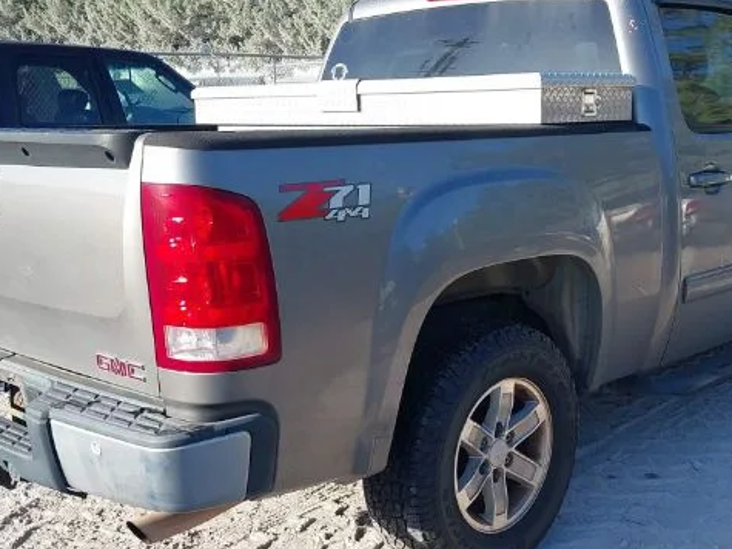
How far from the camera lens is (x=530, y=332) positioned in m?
3.26

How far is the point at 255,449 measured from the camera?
256 centimetres

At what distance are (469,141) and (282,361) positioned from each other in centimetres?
93

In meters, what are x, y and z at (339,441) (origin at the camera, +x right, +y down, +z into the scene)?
(-0.07, 0.46, 2.75)

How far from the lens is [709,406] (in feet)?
16.0

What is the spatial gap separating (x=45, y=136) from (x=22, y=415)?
2.72 feet

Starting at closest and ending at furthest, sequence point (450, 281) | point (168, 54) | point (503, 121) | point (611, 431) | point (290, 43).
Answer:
point (450, 281), point (503, 121), point (611, 431), point (168, 54), point (290, 43)

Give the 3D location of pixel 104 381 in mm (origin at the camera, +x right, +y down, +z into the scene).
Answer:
(-708, 291, 2728)

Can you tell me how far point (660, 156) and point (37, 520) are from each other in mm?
2692

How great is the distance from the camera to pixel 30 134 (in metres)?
2.75

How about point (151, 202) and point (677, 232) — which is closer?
point (151, 202)

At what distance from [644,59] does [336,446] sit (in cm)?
199

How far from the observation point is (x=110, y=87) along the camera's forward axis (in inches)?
315

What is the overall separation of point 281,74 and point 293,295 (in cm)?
2327

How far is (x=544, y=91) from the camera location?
10.8 feet

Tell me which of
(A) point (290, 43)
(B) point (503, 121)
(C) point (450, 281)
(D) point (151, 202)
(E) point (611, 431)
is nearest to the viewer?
(D) point (151, 202)

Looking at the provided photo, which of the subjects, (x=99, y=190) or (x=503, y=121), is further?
(x=503, y=121)

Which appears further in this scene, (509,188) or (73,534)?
(73,534)

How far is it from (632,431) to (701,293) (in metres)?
0.89

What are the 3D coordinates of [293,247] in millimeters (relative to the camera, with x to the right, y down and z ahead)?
(-180, -67, 2510)

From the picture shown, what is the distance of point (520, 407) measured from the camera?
335 centimetres

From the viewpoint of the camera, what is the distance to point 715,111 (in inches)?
159

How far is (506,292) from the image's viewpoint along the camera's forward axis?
3.40m
